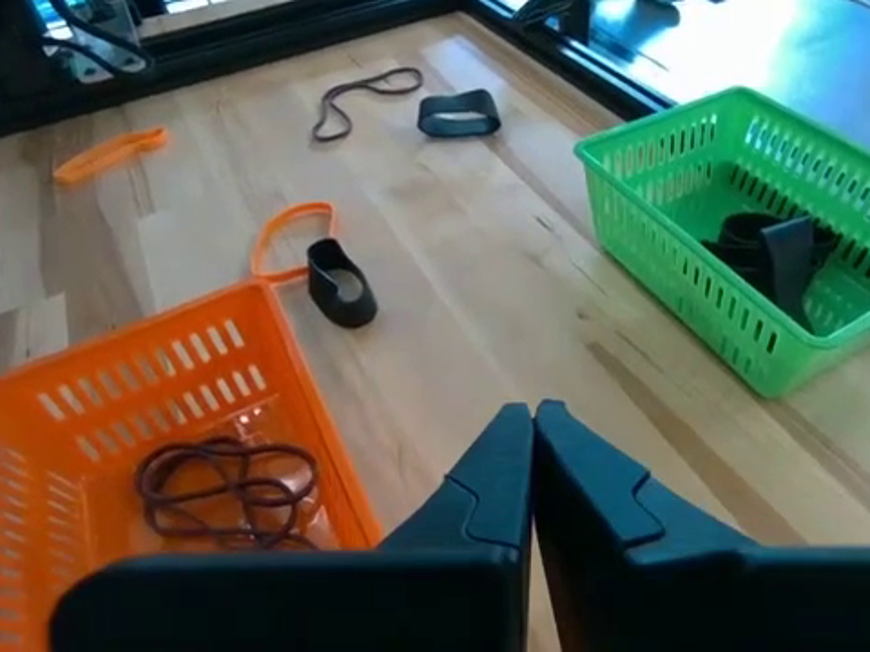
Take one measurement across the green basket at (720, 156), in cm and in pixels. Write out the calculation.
Actual size ≈ 11.7 cm
Edges: (681, 317), (846, 142)
Apparent size = √((846 − 681)² + (317 − 142)²) = 241 px
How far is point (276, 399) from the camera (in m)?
0.26
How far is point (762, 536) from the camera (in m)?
0.21
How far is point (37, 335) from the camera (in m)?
0.30
